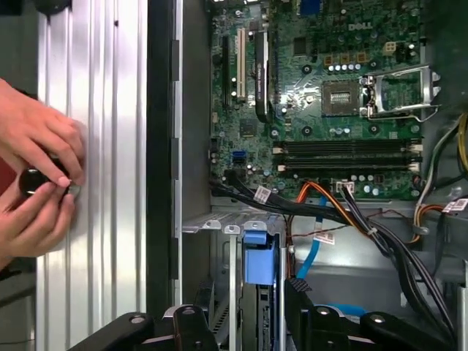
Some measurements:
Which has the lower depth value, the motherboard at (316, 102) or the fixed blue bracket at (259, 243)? the fixed blue bracket
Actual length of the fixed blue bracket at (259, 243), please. 4.0 cm
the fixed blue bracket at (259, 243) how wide 2.4 cm
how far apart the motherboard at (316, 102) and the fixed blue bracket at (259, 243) 20.7 cm
